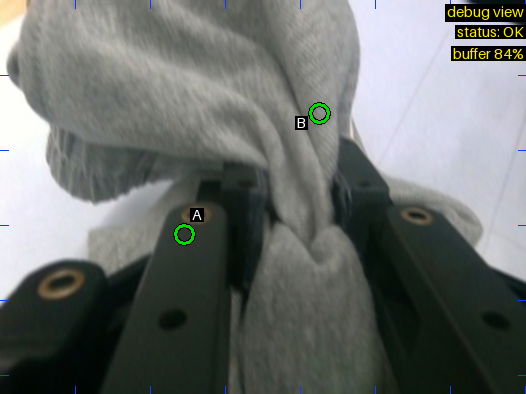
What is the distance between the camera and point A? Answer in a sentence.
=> The camera is separated from point A by 69 mm.
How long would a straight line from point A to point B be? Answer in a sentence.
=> The segment joining point A and point B has a length of 41 mm.
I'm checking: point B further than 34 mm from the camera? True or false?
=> true
